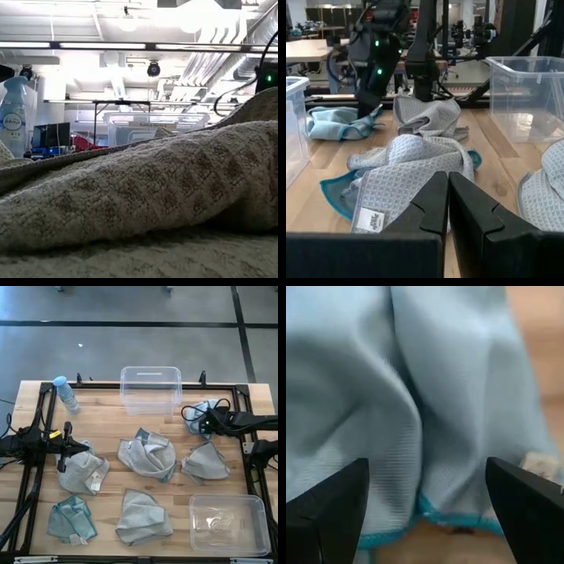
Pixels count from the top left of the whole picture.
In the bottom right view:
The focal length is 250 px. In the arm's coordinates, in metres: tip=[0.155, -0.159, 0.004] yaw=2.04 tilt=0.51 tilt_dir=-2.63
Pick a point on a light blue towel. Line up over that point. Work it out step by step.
Light blue towel: at (348, 402)
Spot straight below the gripper: (431, 468)
Error right in the image ≈ -0.036 m
Error up in the image ≈ 0.028 m
Image right, in the arm's axes = (cos(yaw), sin(yaw)) = (cos(2.04), sin(2.04)) = (-0.452, 0.892)
Image up, in the arm's axes = (-sin(yaw), cos(yaw)) = (-0.892, -0.452)
Move = error right × image right + error up × image up = -0.036 × (-0.452, 0.892) + 0.028 × (-0.892, -0.452) = (-0.009, -0.045) m
Target = tip + move = (0.155, -0.159) + (-0.009, -0.045) = (0.146, -0.204) m
Distance to move = √((-0.009)² + (-0.045)²) = 0.046 m
Lined up to begin with (within 0.02 m)? 0.046 ≥ 0.02, so no
